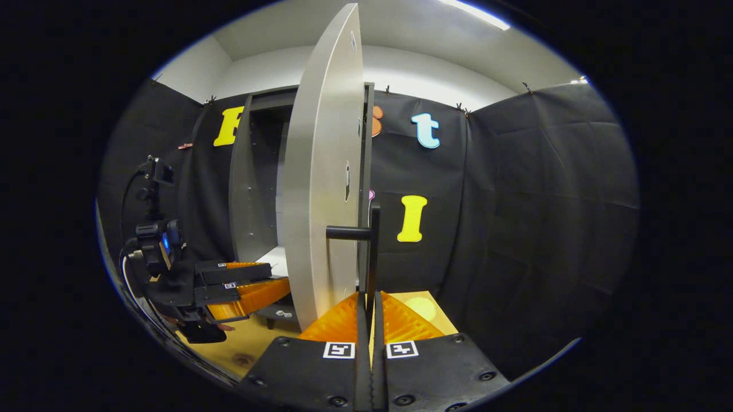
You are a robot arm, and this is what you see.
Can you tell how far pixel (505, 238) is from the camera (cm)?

77

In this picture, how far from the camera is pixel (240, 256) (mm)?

437

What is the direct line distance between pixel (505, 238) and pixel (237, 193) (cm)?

119

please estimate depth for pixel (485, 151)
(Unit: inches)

37

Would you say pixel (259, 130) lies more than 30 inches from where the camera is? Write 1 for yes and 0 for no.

0

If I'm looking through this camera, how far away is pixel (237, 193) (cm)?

43

